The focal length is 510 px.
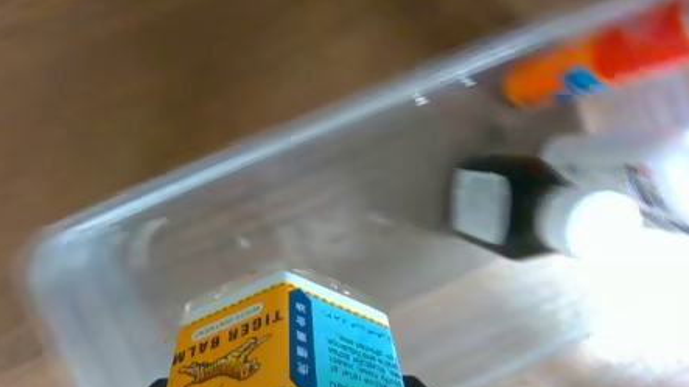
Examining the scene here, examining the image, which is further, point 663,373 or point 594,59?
point 663,373

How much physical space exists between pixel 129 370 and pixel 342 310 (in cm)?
25.0

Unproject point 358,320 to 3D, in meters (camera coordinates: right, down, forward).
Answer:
(0.002, 0.023, 0.089)

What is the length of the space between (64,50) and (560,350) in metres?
0.359

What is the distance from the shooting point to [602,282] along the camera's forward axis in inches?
13.65

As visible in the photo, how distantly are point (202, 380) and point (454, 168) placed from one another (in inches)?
10.53

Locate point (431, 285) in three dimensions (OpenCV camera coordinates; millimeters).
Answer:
(54, 58, 322)

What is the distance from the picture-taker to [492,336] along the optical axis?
1.090 feet

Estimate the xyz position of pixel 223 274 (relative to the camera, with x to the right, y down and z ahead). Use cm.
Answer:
(-7.3, 4.9, 29.6)

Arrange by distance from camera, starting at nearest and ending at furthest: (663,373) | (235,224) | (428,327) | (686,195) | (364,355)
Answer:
(364,355)
(686,195)
(235,224)
(428,327)
(663,373)

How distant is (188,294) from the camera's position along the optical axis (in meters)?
0.292

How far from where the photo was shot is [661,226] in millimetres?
265

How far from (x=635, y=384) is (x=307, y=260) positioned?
24.3 centimetres

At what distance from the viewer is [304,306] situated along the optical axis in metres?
0.084

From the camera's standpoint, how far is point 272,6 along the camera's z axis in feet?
0.976

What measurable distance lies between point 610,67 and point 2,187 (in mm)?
321

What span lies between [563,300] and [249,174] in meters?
0.220

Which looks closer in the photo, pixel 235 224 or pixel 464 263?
pixel 235 224

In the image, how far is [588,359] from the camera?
1.139 feet

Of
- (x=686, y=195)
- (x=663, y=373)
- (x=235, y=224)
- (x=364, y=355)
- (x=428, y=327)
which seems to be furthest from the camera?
(x=663, y=373)

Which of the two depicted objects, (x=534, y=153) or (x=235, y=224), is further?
(x=534, y=153)

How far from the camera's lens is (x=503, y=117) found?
32.8cm

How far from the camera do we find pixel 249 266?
299mm
